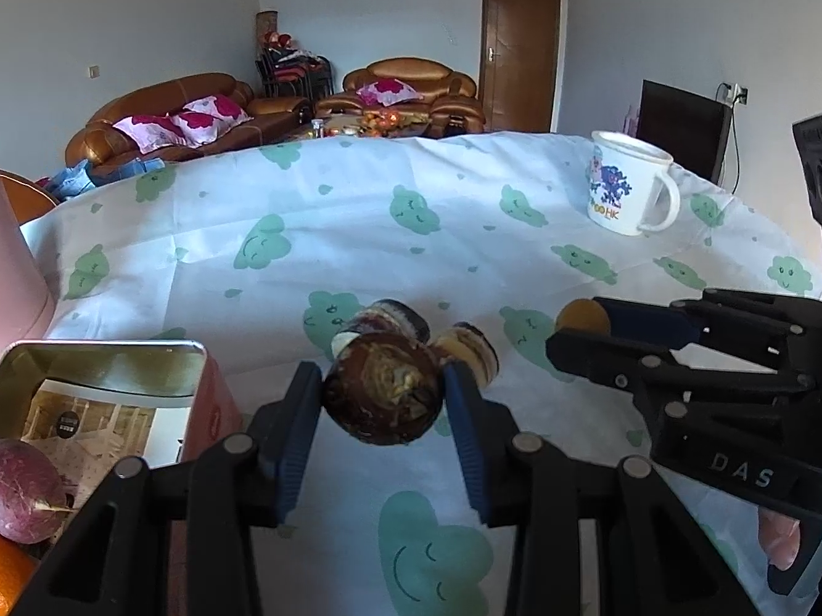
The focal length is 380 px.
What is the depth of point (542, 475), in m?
0.07
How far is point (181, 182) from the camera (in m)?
0.32
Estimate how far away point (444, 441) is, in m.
0.17
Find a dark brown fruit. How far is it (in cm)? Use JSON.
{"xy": [381, 393], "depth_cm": 10.9}
